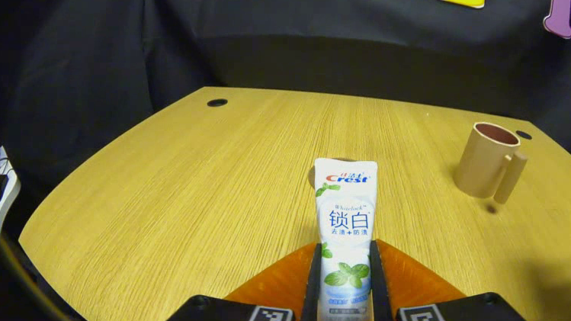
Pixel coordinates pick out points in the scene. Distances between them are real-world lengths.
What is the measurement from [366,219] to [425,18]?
62.5cm

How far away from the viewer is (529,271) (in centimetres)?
13.5

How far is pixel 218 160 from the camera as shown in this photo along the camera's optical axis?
0.37 m

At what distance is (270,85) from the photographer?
0.69 meters

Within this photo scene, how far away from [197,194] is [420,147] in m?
0.37

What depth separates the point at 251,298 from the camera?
0.09m

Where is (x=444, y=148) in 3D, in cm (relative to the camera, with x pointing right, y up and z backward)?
(28.4, 2.3, -37.0)

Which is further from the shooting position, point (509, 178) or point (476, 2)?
point (476, 2)

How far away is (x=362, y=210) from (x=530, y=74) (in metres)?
0.78

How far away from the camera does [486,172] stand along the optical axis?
0.750ft

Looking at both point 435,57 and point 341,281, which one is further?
point 435,57

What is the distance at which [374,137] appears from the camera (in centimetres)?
42.1

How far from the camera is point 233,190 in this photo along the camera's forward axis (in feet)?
1.01

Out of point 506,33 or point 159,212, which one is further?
point 506,33

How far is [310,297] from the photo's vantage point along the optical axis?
0.294ft

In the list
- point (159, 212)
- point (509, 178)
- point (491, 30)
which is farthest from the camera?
point (491, 30)

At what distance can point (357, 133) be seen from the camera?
0.44 m

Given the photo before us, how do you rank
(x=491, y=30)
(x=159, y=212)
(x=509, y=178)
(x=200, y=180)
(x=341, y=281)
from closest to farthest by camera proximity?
(x=341, y=281) → (x=509, y=178) → (x=159, y=212) → (x=200, y=180) → (x=491, y=30)

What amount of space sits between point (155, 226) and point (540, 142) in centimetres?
84.9

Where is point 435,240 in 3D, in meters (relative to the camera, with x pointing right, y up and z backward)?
(0.153, -0.102, -0.211)

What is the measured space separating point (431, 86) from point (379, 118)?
0.785ft

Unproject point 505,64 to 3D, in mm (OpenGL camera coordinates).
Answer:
(596, 309, -419)

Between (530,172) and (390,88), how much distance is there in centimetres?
44.3
